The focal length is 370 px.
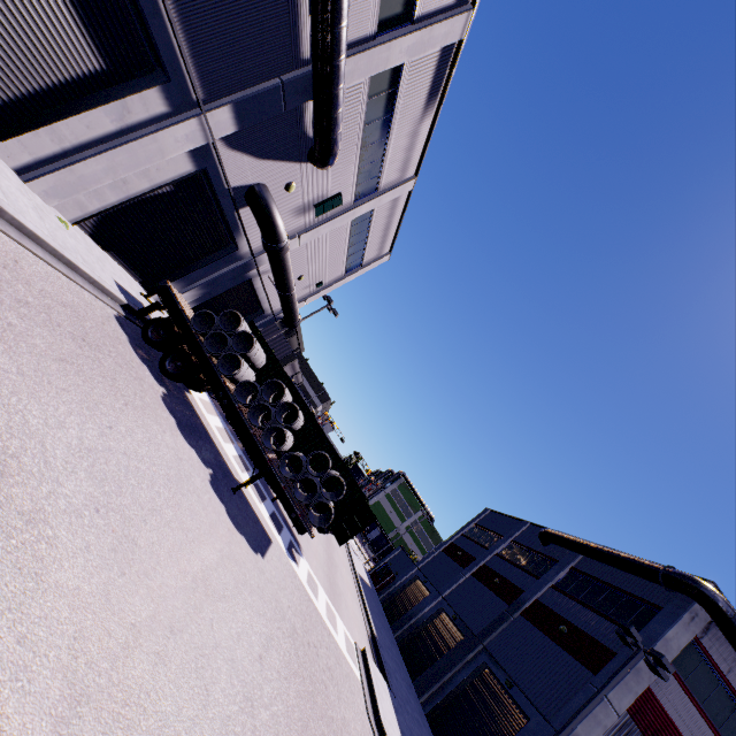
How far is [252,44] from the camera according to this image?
9.76m

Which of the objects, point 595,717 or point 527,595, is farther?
point 527,595

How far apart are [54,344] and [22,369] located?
1508 mm

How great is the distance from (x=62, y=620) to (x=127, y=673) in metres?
0.98

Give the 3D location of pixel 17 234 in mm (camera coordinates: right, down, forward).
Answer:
(-7378, -2823, 7754)

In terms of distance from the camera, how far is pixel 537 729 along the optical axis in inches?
643

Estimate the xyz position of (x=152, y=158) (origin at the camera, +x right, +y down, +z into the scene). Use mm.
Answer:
(-6253, -6086, 10672)

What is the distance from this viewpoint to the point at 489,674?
21.1 meters

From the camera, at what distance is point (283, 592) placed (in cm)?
1067

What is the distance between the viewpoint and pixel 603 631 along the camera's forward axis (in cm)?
1877

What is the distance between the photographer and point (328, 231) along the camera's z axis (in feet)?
65.5

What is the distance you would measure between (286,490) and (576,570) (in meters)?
22.2

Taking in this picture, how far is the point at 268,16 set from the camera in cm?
941

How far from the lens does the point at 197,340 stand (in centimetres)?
1297

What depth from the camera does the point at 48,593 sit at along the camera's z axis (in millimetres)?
3695

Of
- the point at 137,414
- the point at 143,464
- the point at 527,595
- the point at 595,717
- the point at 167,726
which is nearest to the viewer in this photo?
the point at 167,726

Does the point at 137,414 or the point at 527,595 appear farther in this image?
the point at 527,595

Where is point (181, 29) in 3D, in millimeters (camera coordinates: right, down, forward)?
(-4360, -7902, 8586)

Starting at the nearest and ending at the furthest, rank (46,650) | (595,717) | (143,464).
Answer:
(46,650), (143,464), (595,717)

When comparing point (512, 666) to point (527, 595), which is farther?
point (527, 595)

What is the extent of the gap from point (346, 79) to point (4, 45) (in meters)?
8.71

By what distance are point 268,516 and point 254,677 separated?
8.17 metres

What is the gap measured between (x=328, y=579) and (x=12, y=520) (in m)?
17.5
